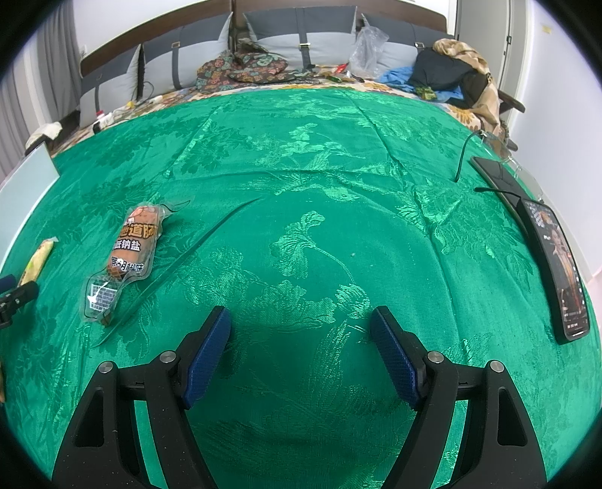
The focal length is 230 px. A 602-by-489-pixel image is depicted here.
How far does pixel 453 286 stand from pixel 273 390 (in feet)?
0.420

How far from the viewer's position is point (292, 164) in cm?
21.8

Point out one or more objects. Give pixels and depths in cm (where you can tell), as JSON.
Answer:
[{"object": "cracker packet", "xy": [37, 259]}, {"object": "sausage", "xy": [129, 248], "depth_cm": 12.6}]

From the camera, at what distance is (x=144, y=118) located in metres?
0.403

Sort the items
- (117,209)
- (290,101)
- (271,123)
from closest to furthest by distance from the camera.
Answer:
(117,209) < (271,123) < (290,101)

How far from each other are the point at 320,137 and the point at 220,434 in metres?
0.291

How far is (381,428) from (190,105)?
589mm

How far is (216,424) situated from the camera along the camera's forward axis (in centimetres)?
8.4

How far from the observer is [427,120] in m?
0.334

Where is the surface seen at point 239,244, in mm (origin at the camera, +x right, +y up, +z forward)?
(-42, 0, 155)

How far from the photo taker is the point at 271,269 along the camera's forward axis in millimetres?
143

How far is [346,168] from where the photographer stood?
8.37 inches

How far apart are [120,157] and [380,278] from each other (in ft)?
1.330

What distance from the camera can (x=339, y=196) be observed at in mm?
186

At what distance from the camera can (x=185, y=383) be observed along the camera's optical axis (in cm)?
5.9

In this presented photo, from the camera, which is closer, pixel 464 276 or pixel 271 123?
pixel 464 276

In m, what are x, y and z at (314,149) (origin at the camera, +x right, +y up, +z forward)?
(0.015, 0.103, 0.238)

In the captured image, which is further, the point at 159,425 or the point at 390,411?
the point at 390,411
